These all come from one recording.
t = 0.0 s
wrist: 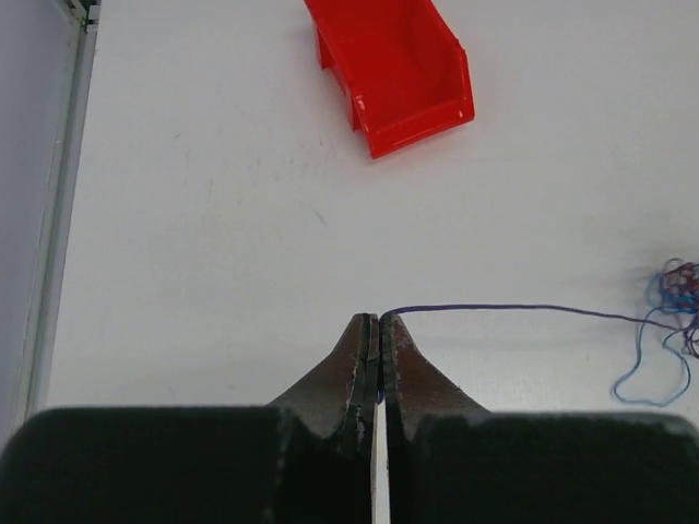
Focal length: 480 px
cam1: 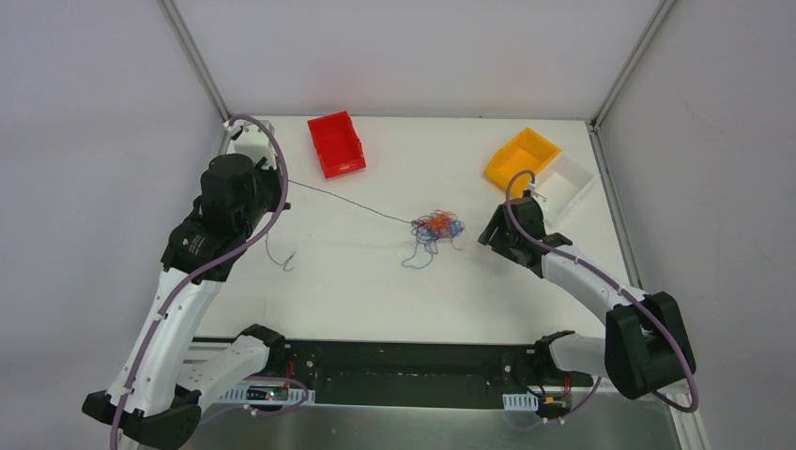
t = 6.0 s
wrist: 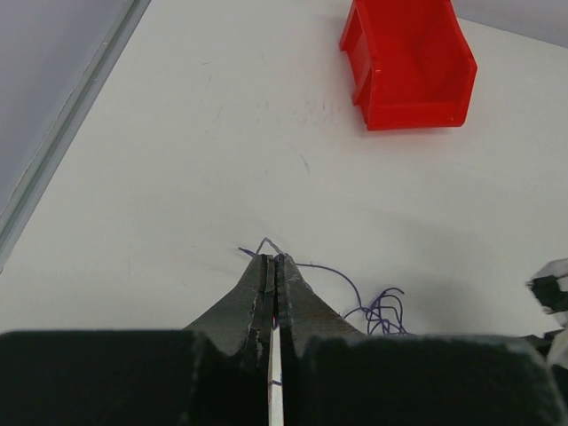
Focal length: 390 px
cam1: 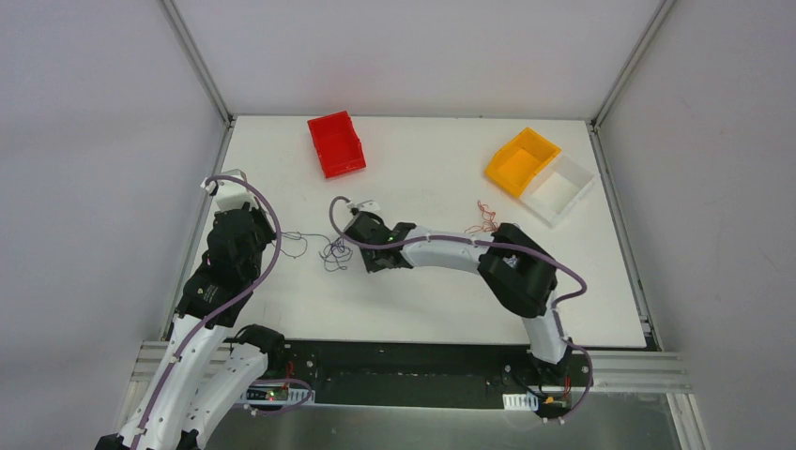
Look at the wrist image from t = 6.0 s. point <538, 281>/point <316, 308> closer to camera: point <316, 308>
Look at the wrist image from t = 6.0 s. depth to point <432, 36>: 485 mm
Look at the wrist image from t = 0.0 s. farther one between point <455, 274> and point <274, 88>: point <274, 88>
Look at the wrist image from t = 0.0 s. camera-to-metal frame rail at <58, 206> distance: 543 mm
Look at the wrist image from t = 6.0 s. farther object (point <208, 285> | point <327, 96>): point <327, 96>
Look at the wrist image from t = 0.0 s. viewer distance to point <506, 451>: 30 mm
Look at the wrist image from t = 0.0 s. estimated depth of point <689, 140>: 502 mm
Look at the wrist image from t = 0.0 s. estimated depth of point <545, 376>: 440 mm
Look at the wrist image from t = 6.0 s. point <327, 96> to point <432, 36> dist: 152 mm
